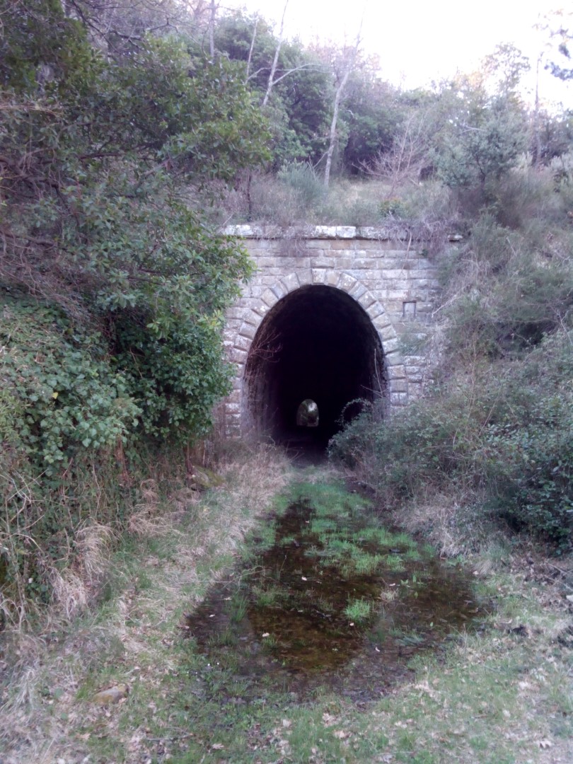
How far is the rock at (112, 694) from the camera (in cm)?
386.3
